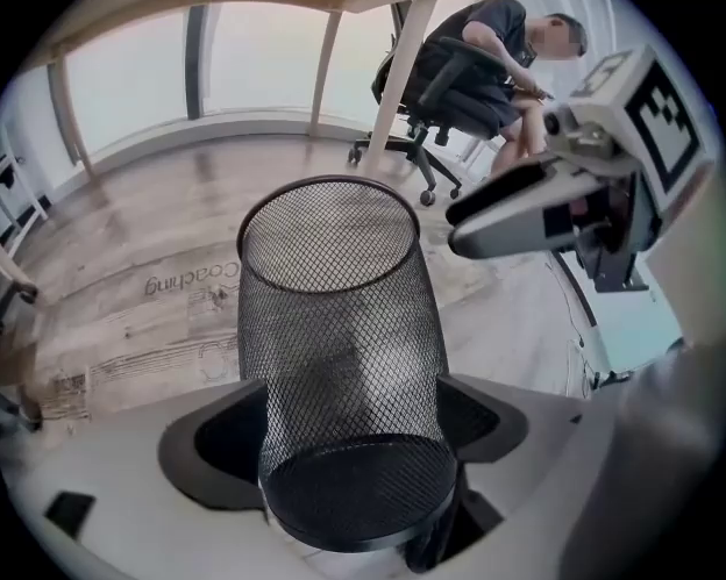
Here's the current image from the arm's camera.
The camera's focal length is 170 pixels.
which one closer to camera, pixel (442, 255) or pixel (201, 217)? Answer in JSON.
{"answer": "pixel (201, 217)"}
between pixel (219, 346) and pixel (502, 296) which is further from camera
Answer in JSON.
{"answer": "pixel (502, 296)"}
Tell me how far into the scene pixel (320, 160) sits, measured from the camera. (in centimeters) No need to be exact. Answer in JSON.
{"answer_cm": 64}
